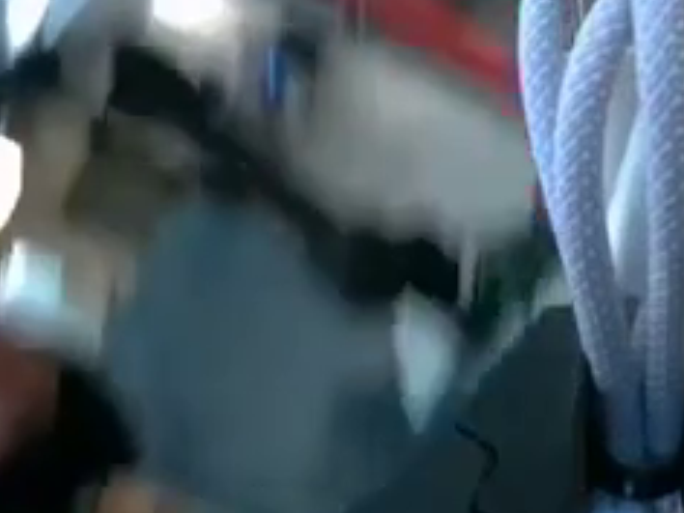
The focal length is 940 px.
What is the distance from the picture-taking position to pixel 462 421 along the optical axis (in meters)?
0.075

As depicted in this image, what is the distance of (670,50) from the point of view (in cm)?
7.2

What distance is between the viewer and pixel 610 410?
85mm

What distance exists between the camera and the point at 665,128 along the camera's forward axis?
0.073m

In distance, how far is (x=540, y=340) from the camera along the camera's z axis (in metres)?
0.091

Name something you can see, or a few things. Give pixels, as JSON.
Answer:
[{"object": "short white braided USB cable", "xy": [633, 30]}]

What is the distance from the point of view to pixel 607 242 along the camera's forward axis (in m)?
0.082

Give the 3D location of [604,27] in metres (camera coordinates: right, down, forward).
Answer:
(0.023, -0.020, 0.078)

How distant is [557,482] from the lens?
65mm

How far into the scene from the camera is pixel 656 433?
0.086 meters
